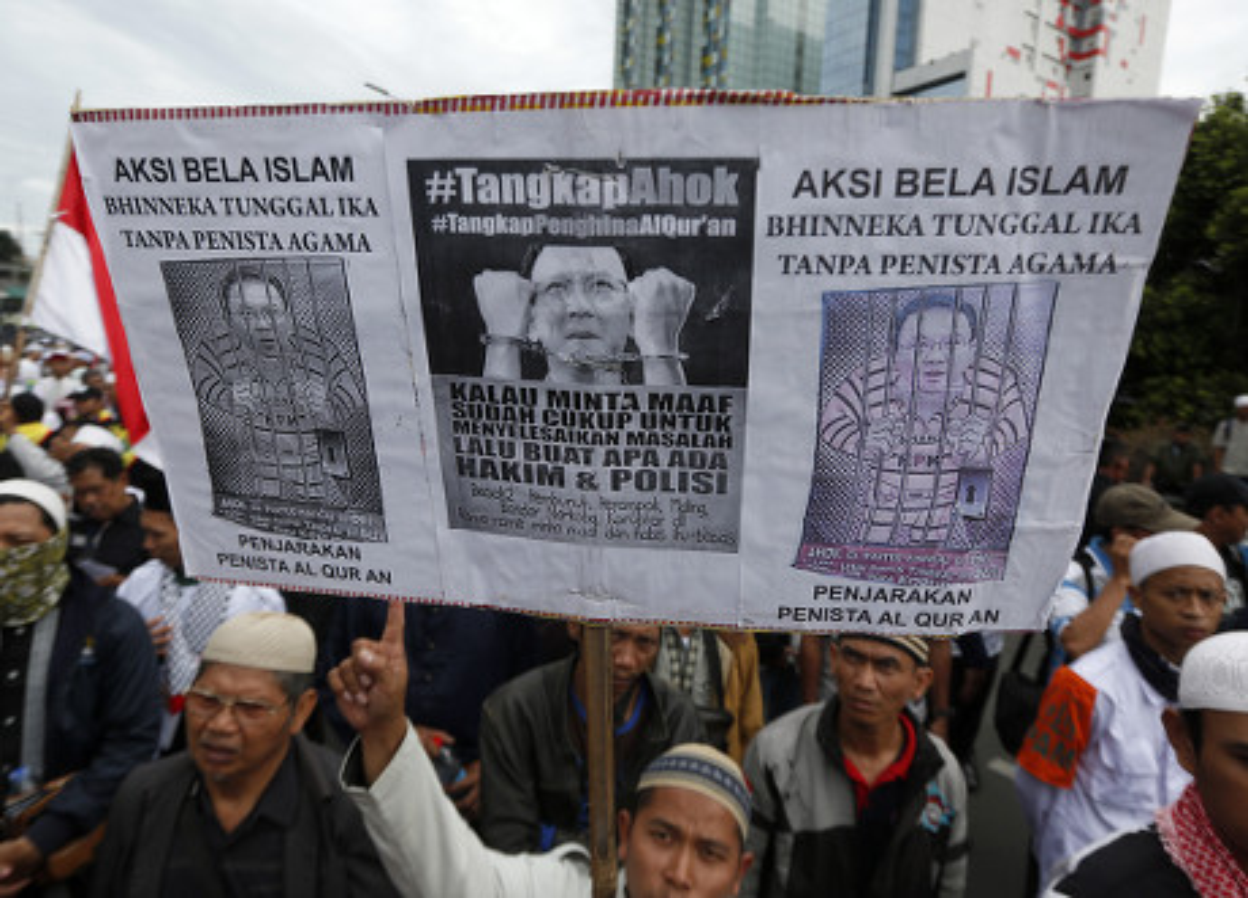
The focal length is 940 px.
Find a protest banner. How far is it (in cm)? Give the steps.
Location: (636, 345)
Edge pixels: (131, 337), (1124, 354)
Size in pixels = sqrt((1124 - 131)**2 + (354 - 337)**2) = 993 px
Real size ~ 106.7 cm
Distance = focal length * real size / size in pixels = 940 * 106.7 / 993 = 101.0 cm
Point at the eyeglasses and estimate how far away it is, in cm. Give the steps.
Location: (234, 704)
Edge pixels: (188, 701), (280, 709)
Size in pixels = sqrt((280 - 188)**2 + (709 - 701)**2) = 92 px
Real size ~ 13.6 cm
Distance = focal length * real size / size in pixels = 940 * 13.6 / 92 = 139.0 cm
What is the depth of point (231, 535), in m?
1.181
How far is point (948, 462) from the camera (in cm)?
99.3
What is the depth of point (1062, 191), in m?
0.905
